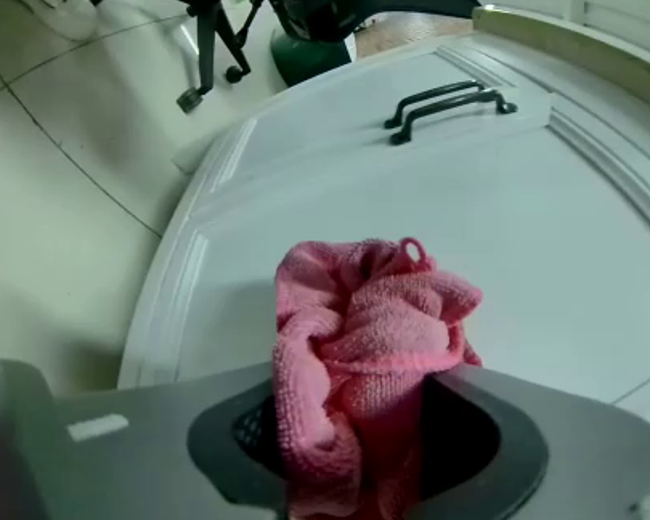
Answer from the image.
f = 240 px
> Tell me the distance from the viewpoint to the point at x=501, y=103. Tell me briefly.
The camera is separated from the point at x=501, y=103 by 14.9 cm.
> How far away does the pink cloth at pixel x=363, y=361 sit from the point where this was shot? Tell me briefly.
From the viewpoint of this photo, the pink cloth at pixel x=363, y=361 is 7.8 cm away.
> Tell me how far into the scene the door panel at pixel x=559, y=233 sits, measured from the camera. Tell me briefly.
The distance between the lens and the door panel at pixel x=559, y=233 is 9.7 cm.
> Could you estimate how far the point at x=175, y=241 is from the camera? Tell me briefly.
Measured from the camera, the point at x=175, y=241 is 27.3 cm away.
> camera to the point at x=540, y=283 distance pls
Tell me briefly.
The depth of the point at x=540, y=283 is 9.3 cm.
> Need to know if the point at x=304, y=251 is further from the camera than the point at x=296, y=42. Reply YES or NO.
NO.
